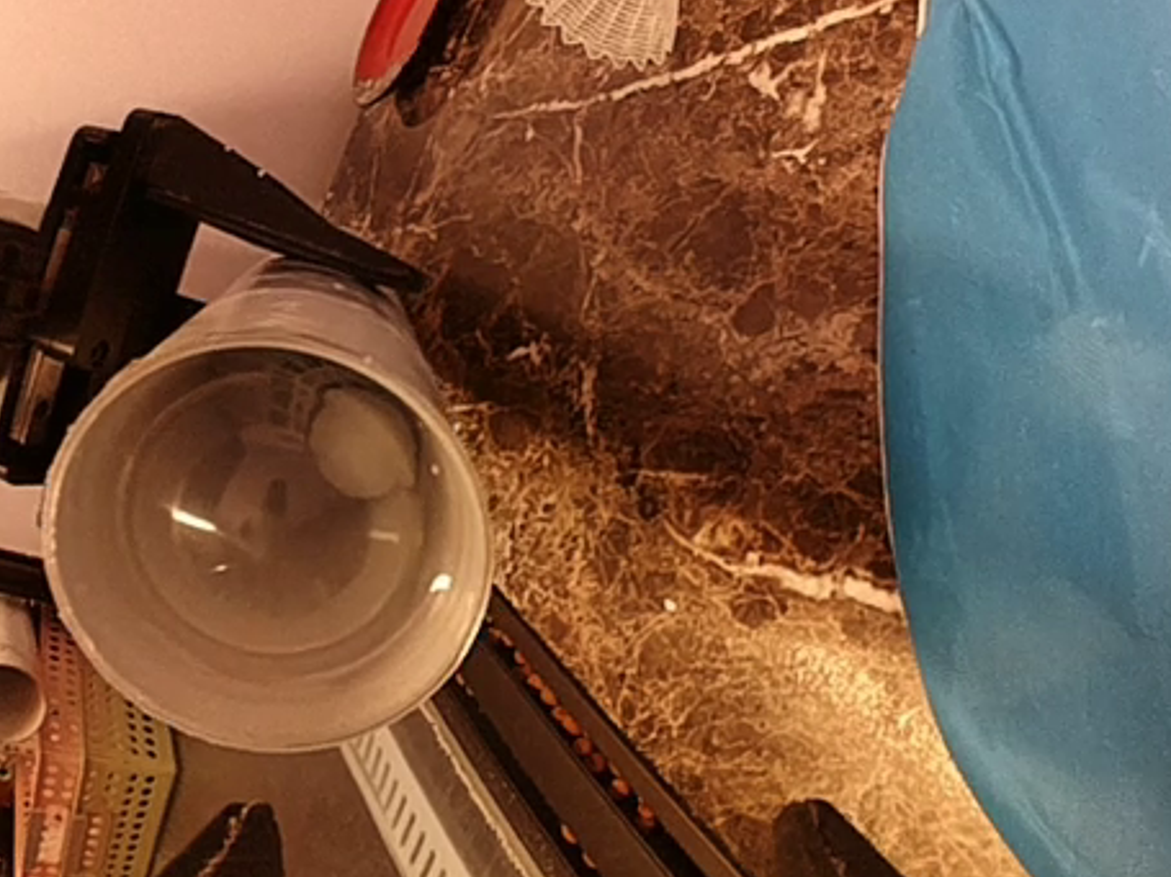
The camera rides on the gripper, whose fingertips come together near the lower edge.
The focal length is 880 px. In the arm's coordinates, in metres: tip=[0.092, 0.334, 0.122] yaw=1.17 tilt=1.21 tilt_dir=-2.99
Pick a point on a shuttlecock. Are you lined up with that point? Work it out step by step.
Shuttlecock: pixel (361, 446)
Where the gripper would land if lowered vertically: (980, 803)
Error right in the image ≈ -0.029 m
Error up in the image ≈ 0.060 m
Image right, in the arm's axes = (cos(yaw), sin(yaw)) = (cos(1.17), sin(1.17)) = (0.390, 0.921)
Image up, in the arm's axes = (-sin(yaw), cos(yaw)) = (-0.921, 0.390)
Move = error right × image right + error up × image up = -0.029 × (0.390, 0.921) + 0.060 × (-0.921, 0.390) = (-0.067, -0.003) m
Goal = tip + move = (0.092, 0.334) + (-0.067, -0.003) = (0.025, 0.331) m
Distance to move = √((-0.067)² + (-0.003)²) = 0.067 m
Lined up (within 0.02 m)? 0.067 ≥ 0.02, so no
